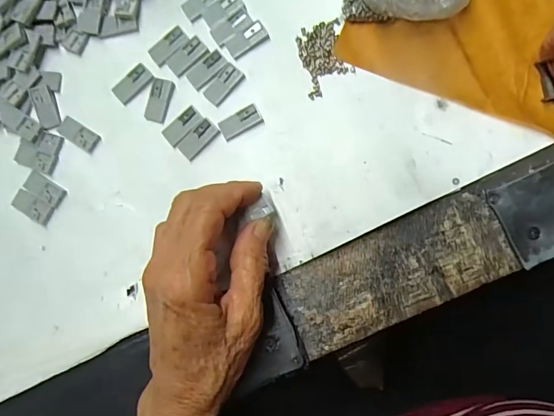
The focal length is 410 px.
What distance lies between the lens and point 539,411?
0.815ft

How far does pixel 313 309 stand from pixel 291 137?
10.9 cm

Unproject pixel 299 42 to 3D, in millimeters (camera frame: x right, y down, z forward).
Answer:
(15, -108, 269)

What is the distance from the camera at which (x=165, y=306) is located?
0.617ft

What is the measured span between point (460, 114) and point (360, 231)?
0.10 meters

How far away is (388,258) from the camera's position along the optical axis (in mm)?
253

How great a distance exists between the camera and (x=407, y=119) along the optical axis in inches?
10.17

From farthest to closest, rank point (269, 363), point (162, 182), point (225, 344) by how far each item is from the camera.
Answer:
point (162, 182) > point (269, 363) > point (225, 344)

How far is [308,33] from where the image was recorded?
269mm

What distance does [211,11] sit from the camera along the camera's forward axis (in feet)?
0.90

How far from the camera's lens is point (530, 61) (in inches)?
10.12

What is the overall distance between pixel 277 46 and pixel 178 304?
0.18m

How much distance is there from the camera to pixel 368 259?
0.25m

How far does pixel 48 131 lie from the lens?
274mm

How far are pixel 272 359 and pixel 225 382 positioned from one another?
0.05 meters

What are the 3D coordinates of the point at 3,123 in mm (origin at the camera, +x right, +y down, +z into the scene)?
(-183, -56, 273)

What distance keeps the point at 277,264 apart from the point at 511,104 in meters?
0.18

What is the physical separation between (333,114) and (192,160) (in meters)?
0.10

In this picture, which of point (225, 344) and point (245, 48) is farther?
point (245, 48)

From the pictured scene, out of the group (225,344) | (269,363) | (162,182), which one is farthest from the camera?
(162,182)

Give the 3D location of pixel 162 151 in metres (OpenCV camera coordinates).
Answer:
(-0.075, -0.037, 0.268)

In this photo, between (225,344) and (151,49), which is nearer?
(225,344)

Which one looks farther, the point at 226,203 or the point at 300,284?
the point at 300,284
